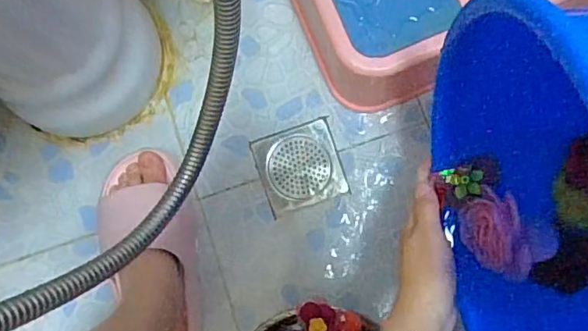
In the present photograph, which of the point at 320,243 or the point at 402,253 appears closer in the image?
the point at 402,253

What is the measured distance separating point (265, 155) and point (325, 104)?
0.325ft

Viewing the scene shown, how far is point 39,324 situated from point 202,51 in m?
0.40

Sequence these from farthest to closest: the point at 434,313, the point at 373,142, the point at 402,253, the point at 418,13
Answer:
1. the point at 373,142
2. the point at 418,13
3. the point at 402,253
4. the point at 434,313

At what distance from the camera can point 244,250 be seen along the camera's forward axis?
2.127 ft

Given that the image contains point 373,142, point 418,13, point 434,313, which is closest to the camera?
point 434,313

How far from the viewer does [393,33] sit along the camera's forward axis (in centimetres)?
52.1

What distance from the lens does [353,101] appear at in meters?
0.64

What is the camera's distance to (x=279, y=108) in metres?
0.66

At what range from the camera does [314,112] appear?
653mm

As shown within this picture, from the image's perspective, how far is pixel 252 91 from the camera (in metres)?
0.67

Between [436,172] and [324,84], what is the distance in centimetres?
22.8

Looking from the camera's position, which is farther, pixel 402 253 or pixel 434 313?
pixel 402 253

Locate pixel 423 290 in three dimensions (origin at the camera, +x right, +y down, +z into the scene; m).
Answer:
(0.099, 0.096, 0.399)

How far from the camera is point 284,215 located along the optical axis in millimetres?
649

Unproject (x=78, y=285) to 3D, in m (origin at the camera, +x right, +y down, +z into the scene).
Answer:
(-0.113, 0.063, 0.274)

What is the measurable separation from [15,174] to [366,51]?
0.48 metres

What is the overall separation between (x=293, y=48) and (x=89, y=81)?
0.27 m

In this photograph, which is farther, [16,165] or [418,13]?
[16,165]

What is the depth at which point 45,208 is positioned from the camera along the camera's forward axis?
0.69 metres

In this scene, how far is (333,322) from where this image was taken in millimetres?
537

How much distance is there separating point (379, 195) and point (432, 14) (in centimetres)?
22.3

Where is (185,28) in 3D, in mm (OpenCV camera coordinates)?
(-142, -179, 684)
